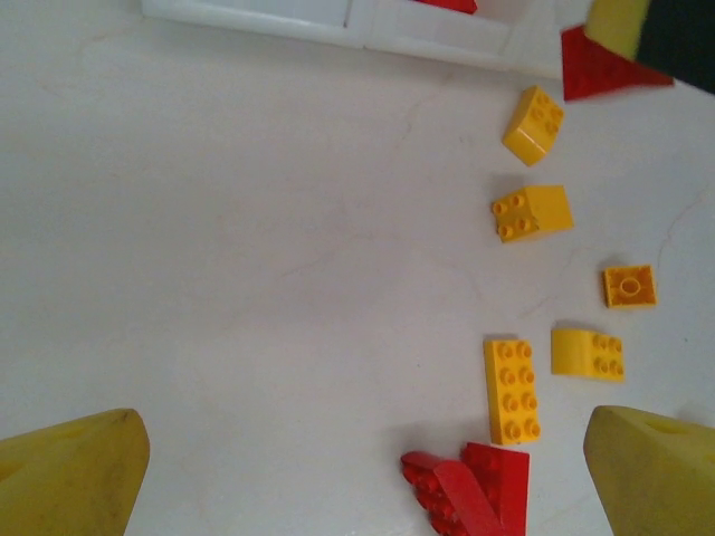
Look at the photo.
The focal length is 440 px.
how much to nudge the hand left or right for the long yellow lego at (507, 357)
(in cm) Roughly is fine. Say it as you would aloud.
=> Right by nine centimetres.
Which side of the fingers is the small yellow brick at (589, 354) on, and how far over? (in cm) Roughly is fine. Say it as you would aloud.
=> Right by sixteen centimetres.
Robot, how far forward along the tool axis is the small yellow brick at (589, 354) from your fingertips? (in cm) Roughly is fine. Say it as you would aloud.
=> Seventeen centimetres.
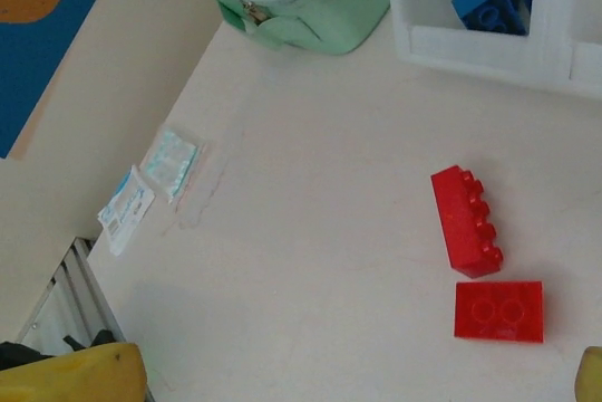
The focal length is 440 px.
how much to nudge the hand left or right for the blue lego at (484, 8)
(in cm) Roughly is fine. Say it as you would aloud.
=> Right by eight centimetres.
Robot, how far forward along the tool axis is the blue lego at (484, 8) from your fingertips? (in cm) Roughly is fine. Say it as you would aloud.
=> Twenty-four centimetres.
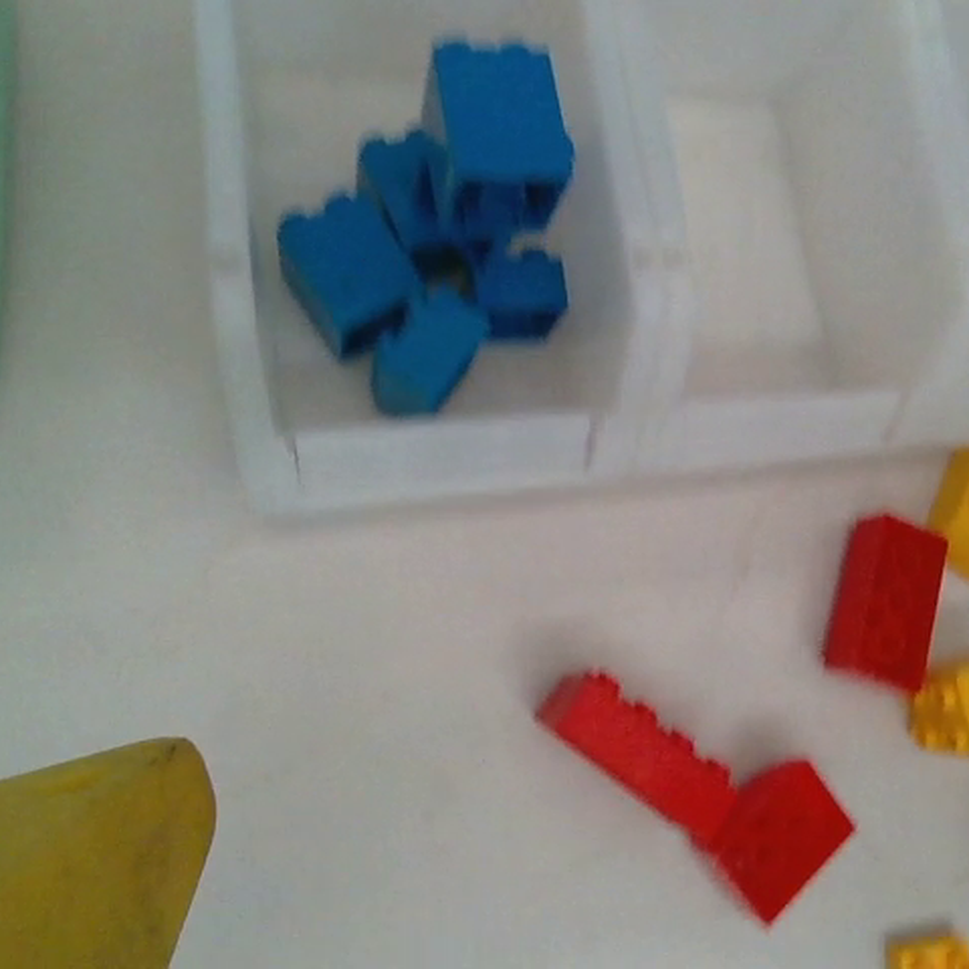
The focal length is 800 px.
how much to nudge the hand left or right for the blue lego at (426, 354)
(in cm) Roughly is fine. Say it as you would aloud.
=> Left by five centimetres.
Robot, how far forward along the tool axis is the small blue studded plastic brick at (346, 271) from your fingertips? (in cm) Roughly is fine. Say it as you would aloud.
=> Eighteen centimetres.
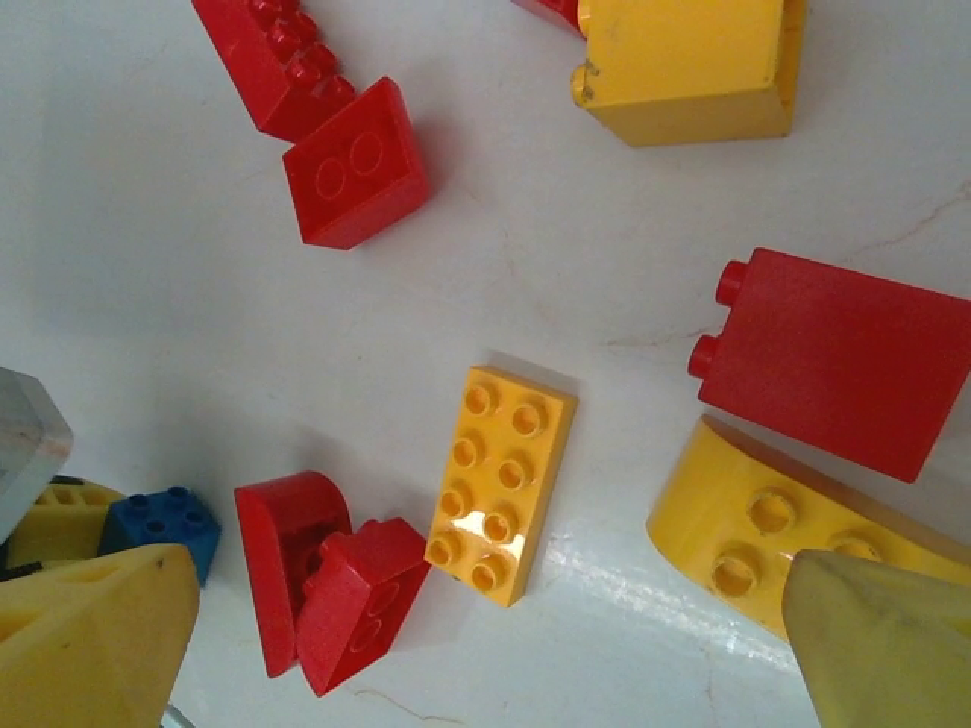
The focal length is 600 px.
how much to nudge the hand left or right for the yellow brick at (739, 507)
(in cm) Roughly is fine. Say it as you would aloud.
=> Right by five centimetres.
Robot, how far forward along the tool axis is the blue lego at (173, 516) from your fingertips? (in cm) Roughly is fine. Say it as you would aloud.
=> Twelve centimetres.
